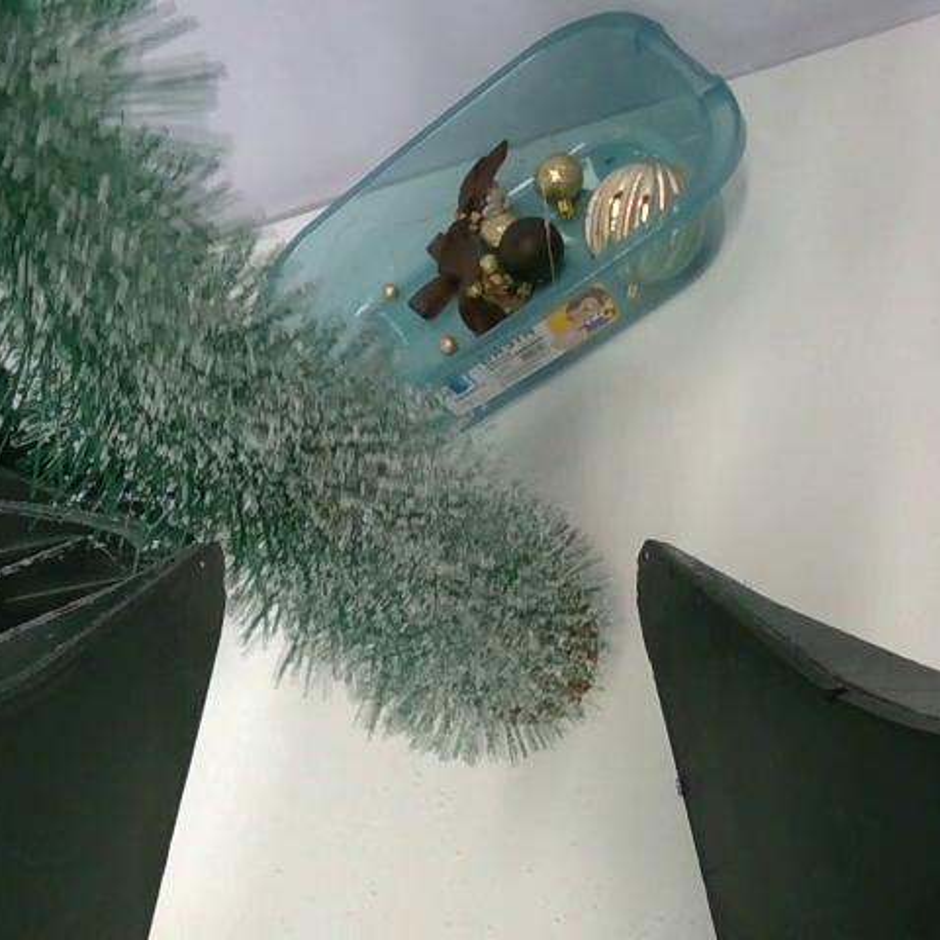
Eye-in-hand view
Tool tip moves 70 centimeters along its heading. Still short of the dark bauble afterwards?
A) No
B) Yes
A
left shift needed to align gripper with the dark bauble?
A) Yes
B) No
B
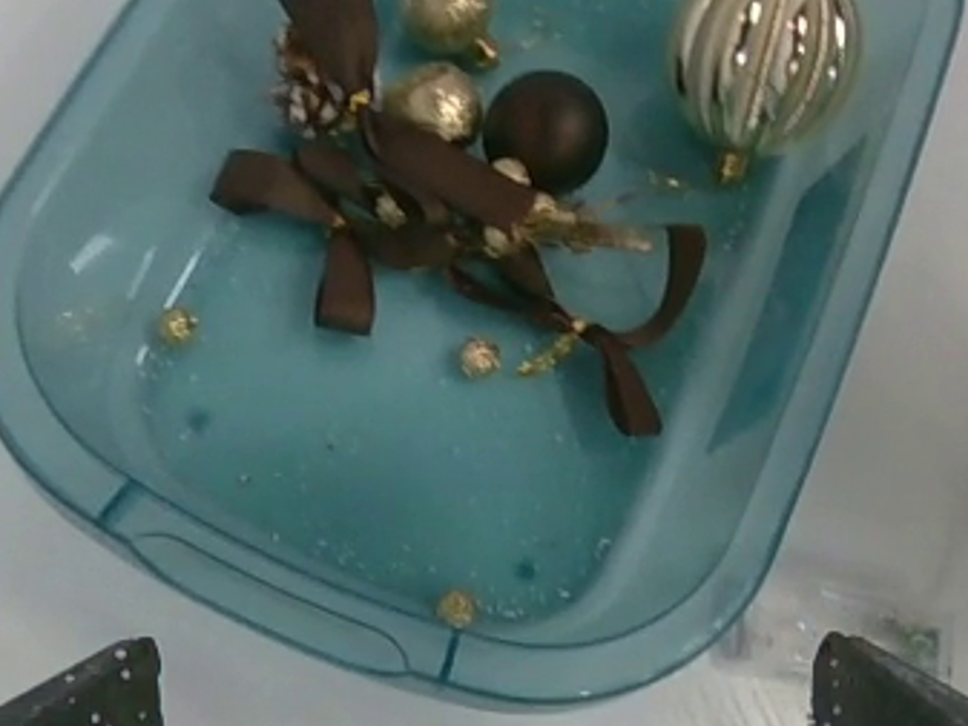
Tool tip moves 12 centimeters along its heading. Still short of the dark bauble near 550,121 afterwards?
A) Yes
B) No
A
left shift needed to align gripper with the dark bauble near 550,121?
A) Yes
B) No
B
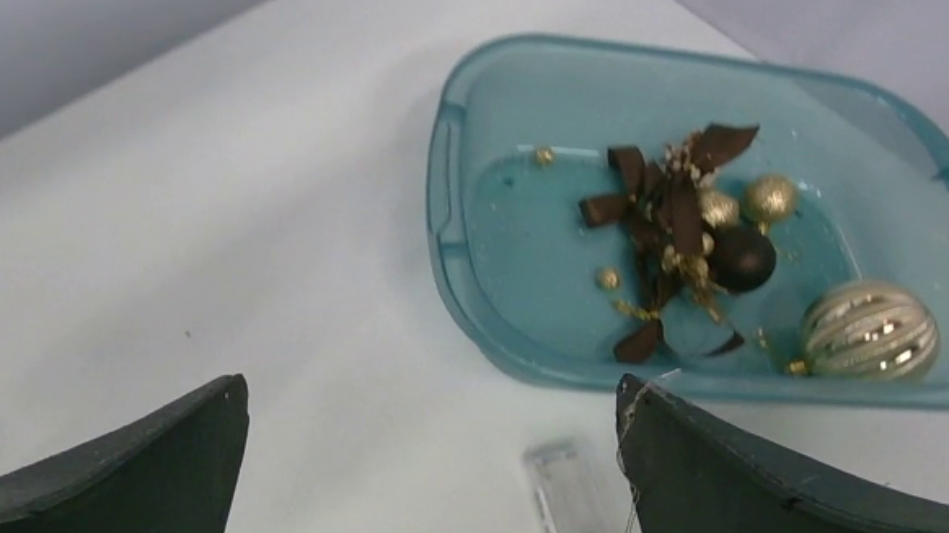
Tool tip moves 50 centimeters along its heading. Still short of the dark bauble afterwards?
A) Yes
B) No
B
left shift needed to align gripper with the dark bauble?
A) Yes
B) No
B
